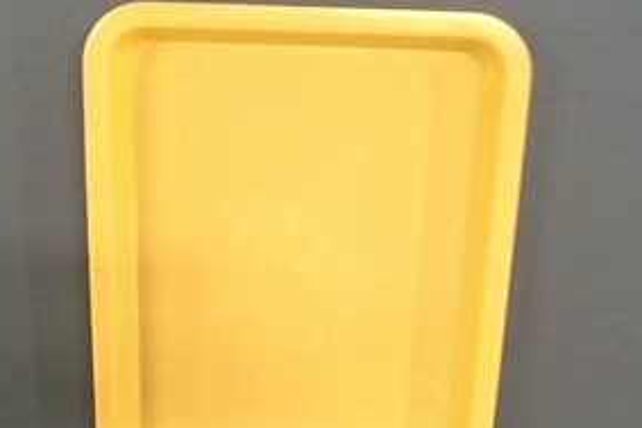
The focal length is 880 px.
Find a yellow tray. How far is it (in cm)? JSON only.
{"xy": [302, 170], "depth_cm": 56.4}
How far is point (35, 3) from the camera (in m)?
0.543
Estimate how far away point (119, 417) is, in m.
0.600
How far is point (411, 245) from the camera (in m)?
0.575
